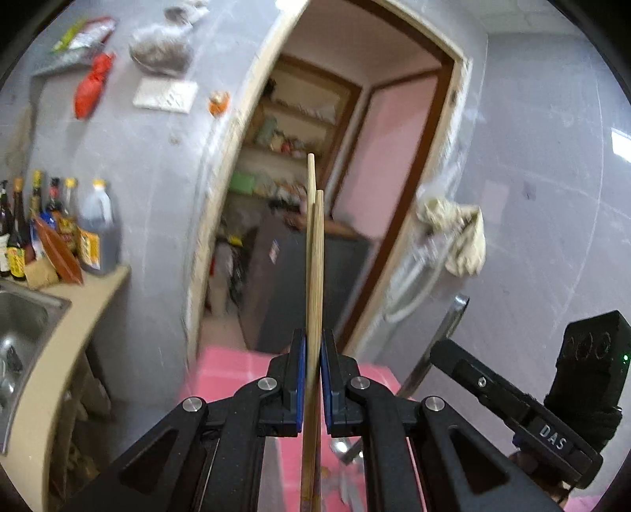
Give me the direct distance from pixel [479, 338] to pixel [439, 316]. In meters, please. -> My estimate is 0.197 m.
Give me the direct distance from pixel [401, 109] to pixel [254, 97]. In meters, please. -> My estimate is 1.125 m.
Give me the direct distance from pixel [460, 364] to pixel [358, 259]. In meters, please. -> My estimate is 1.210 m.
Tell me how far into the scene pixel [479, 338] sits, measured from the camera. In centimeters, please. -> I'd estimate 64.9 cm.
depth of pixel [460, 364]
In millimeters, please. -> The camera is 117 mm from pixel [460, 364].
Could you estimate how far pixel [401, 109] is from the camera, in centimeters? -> 118.5 cm or so.
